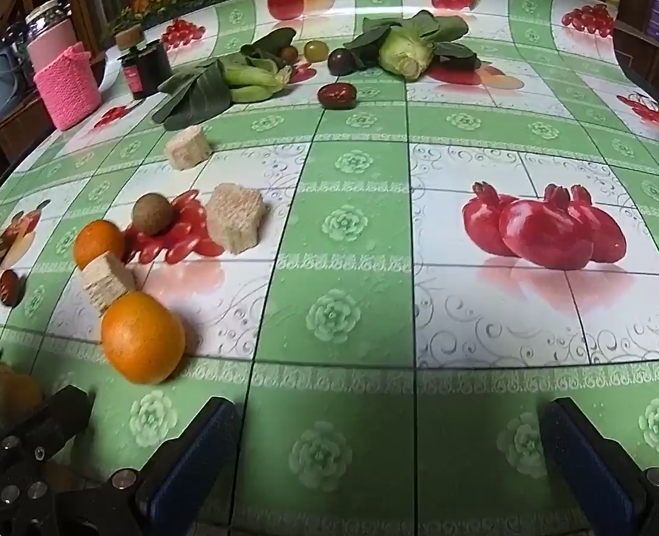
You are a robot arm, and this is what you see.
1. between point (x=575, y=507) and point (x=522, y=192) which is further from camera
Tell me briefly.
For point (x=575, y=507) versus point (x=522, y=192), the deeper object is point (x=522, y=192).
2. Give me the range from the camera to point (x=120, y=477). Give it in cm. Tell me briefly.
Point (x=120, y=477) lies at roughly 6.7 centimetres from the camera.
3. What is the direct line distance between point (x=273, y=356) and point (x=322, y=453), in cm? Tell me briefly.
A straight line from point (x=273, y=356) to point (x=322, y=453) would be 4.0 centimetres long.
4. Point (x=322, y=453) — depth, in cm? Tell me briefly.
The camera is separated from point (x=322, y=453) by 10.4 centimetres.
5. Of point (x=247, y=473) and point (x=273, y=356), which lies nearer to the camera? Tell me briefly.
Point (x=247, y=473) and point (x=273, y=356) differ in depth, and the closer of them is point (x=247, y=473).
